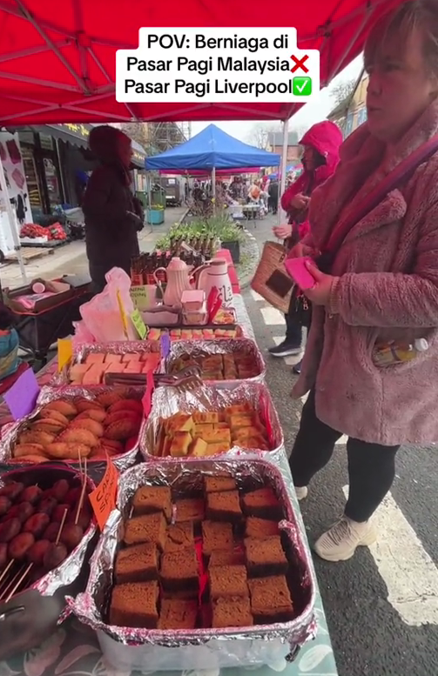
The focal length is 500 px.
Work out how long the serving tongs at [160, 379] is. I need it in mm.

220

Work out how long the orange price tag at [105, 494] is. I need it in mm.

104

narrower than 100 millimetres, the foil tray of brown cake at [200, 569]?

No.

